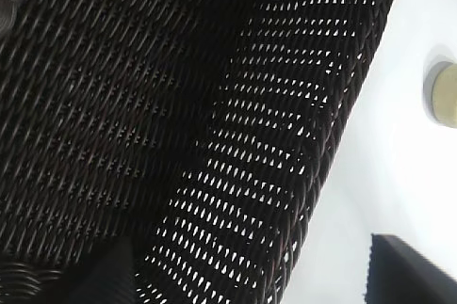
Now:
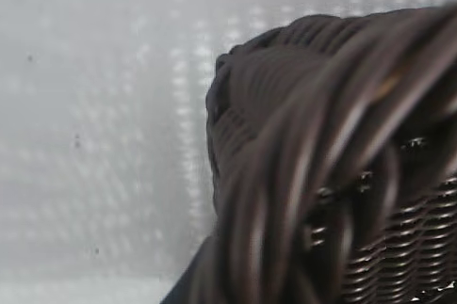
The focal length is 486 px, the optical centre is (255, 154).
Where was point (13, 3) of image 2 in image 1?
out of view
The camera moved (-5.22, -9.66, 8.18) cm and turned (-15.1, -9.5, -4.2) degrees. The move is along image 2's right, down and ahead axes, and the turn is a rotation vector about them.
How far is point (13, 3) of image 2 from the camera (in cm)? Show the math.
In image 1: out of view, so can't triangulate
Estimated depth: about 15.9 cm
